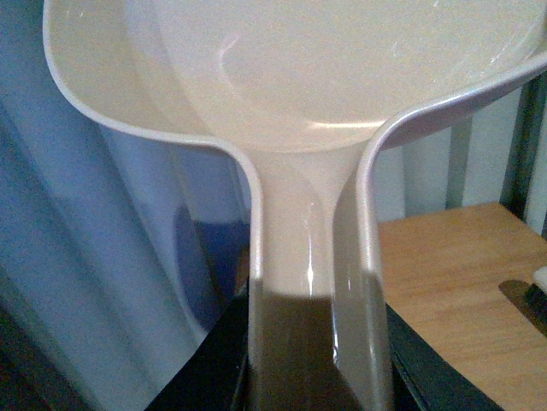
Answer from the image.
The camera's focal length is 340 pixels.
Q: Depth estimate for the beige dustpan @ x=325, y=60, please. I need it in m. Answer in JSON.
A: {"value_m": 0.163}
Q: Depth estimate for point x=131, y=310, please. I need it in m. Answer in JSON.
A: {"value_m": 0.644}
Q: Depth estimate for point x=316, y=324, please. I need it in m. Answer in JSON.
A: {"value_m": 0.079}
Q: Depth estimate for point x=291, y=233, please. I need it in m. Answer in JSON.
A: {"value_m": 0.086}
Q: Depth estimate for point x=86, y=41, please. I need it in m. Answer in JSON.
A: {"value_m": 0.159}
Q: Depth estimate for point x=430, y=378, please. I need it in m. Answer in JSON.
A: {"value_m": 0.064}
